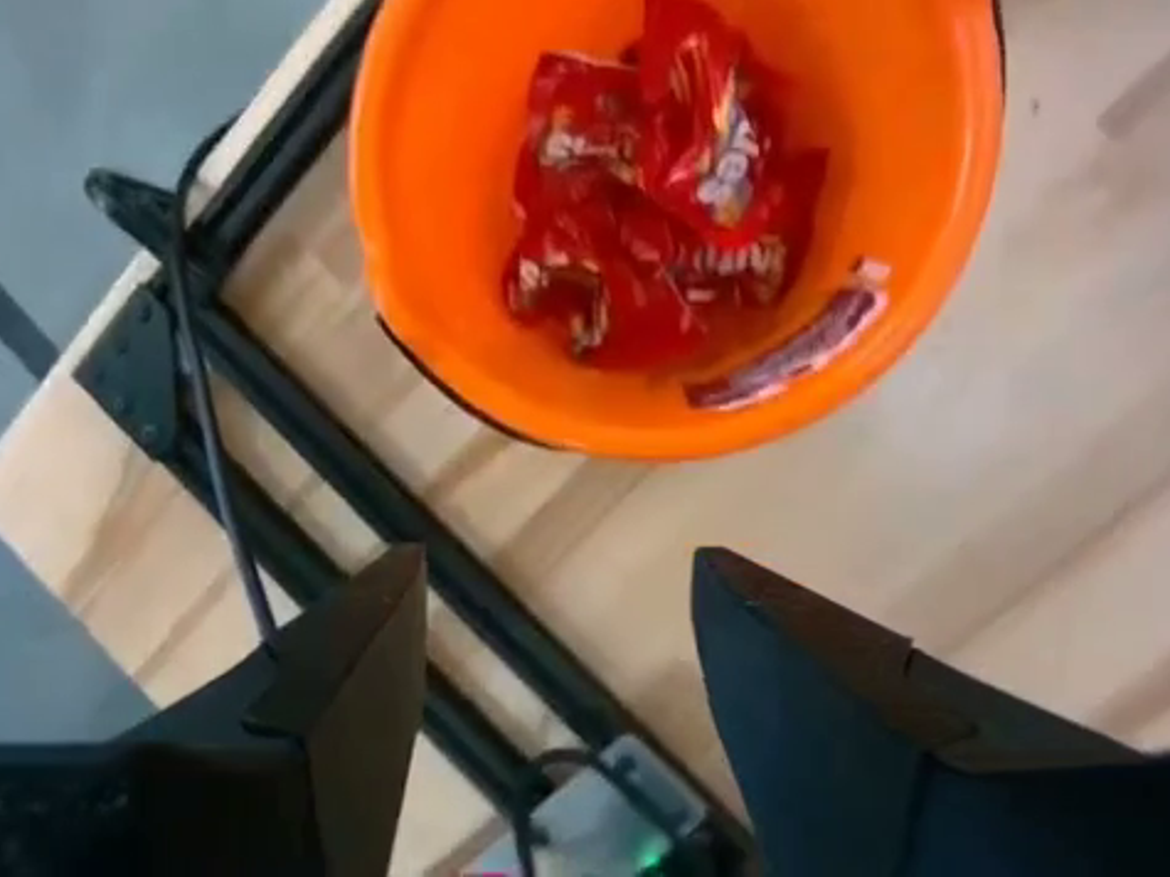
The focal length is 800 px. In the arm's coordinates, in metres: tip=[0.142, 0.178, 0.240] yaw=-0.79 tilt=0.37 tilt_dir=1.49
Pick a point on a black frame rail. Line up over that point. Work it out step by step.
Black frame rail: at (314, 459)
Spot straight below the gripper: (654, 445)
Gap right in the picture ≈ -0.153 m
Gap up in the picture ≈ -0.006 m
Picture right, in the arm's axes = (cos(yaw), sin(yaw)) = (cos(-0.79), sin(-0.79)) = (0.704, -0.710)
Picture up, in the arm's axes = (-sin(yaw), cos(yaw)) = (0.710, 0.704)
Move = gap right × picture right + gap up × picture up = -0.153 × (0.704, -0.710) + (-0.006) × (0.710, 0.704) = (-0.112, 0.104) m
New position = tip + move = (0.142, 0.178) + (-0.112, 0.104) = (0.030, 0.282) m
Length of the move = √((-0.112)² + 0.104²) = 0.153 m
Lined up already (within 0.02 m)? 0.153 ≥ 0.02, so no
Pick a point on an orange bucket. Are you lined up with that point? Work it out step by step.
Orange bucket: at (437, 237)
Spot straight below the gripper: (654, 445)
Gap right in the picture ≈ -0.062 m
Gap up in the picture ≈ 0.074 m
Picture right, in the arm's axes = (cos(yaw), sin(yaw)) = (cos(-0.79), sin(-0.79)) = (0.704, -0.710)
Picture up, in the arm's axes = (-sin(yaw), cos(yaw)) = (0.710, 0.704)
Move = gap right × picture right + gap up × picture up = -0.062 × (0.704, -0.710) + 0.074 × (0.710, 0.704) = (0.009, 0.096) m
New position = tip + move = (0.142, 0.178) + (0.009, 0.096) = (0.151, 0.274) m
Length of the move = √(0.009² + 0.096²) = 0.096 m
Lined up (within 0.02 m)? 0.096 ≥ 0.02, so no
